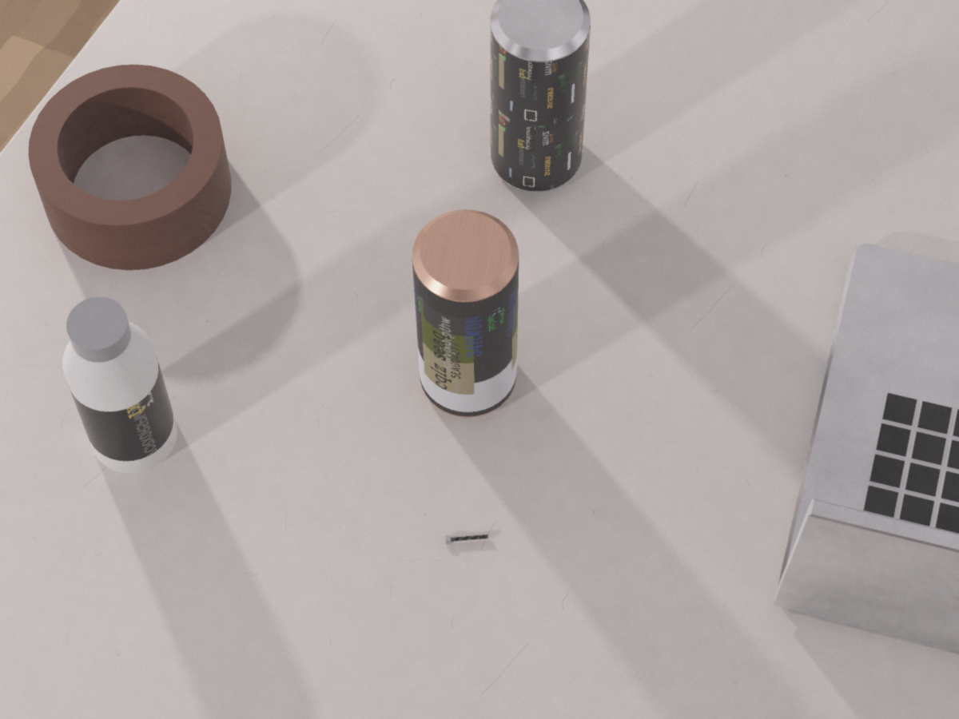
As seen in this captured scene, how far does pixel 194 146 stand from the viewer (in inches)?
46.67

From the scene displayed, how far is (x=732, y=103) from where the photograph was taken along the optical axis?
125.6 centimetres

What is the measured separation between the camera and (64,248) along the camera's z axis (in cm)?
121.1

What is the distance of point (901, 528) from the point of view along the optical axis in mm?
897

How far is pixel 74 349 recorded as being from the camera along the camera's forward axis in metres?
1.050

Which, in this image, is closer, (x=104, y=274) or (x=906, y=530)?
(x=906, y=530)

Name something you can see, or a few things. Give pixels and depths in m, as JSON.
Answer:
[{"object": "can", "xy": [538, 90], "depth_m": 1.134}]

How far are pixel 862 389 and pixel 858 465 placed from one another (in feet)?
0.150

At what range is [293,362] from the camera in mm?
1175

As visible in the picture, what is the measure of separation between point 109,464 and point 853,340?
409 mm

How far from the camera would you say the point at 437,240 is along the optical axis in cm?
105.5

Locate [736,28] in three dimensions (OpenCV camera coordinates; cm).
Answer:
(15.5, -19.9, 128.2)

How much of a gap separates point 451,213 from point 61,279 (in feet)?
0.864

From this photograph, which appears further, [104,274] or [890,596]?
[104,274]

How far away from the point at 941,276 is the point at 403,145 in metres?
0.316

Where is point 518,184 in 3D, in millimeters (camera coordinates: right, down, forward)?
(22, -100, 1218)

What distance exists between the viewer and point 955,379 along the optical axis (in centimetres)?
115.4

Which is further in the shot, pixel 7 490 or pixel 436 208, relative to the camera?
pixel 436 208
